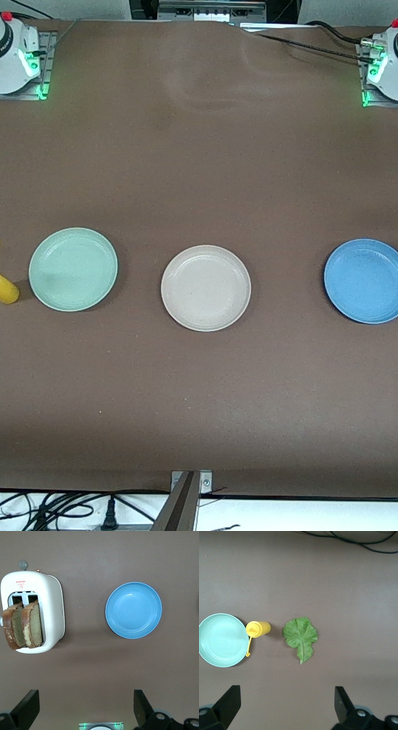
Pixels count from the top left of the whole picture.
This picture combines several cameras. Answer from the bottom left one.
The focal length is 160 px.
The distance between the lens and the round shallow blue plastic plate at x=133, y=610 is 58cm.
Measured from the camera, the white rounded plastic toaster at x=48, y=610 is 42cm away.
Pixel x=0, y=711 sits 67cm from the camera.
